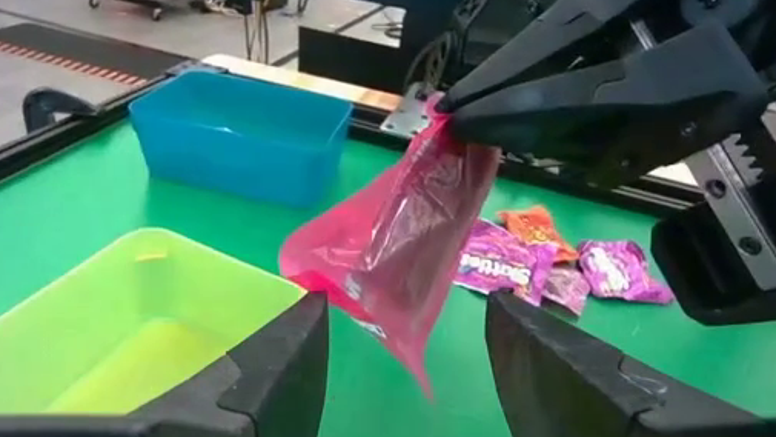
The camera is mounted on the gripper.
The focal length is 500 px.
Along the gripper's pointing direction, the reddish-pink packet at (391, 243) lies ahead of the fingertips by 1.9 cm.
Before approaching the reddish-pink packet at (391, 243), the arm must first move 0.3 cm left and 0.8 cm up.
